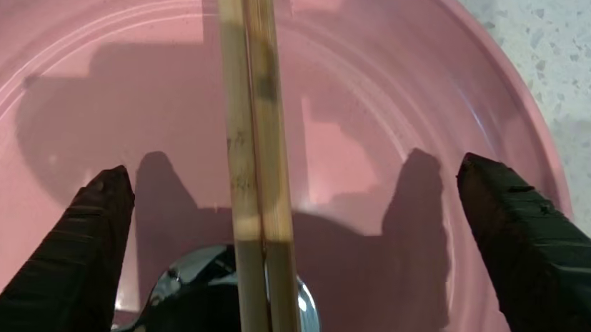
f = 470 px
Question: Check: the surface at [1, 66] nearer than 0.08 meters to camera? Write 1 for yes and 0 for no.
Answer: 0

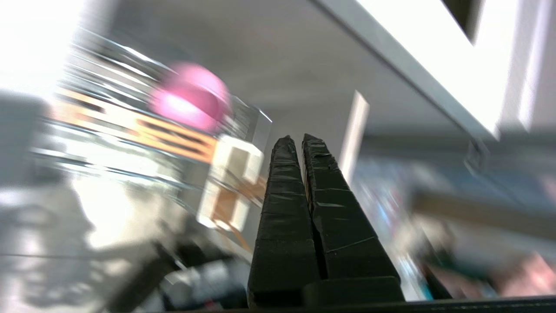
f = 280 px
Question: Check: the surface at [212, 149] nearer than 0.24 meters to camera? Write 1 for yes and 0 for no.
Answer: 0

